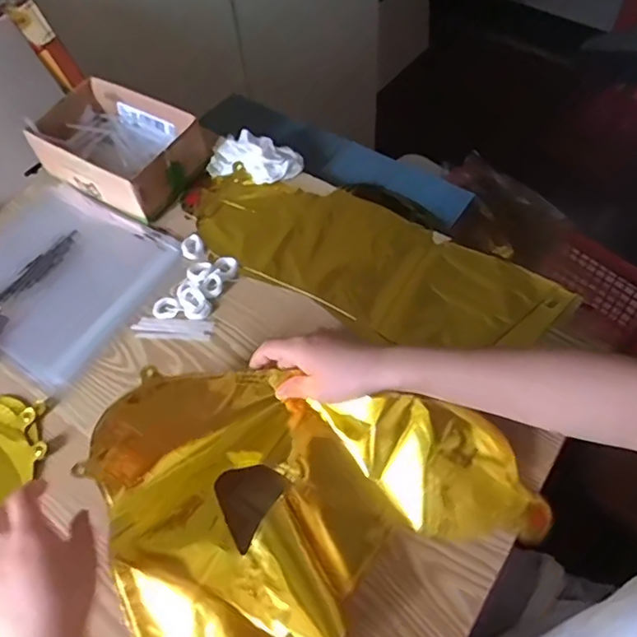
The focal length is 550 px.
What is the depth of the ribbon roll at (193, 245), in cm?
62.7
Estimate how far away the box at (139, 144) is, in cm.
68.0
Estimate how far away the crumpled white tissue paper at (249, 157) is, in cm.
68.0
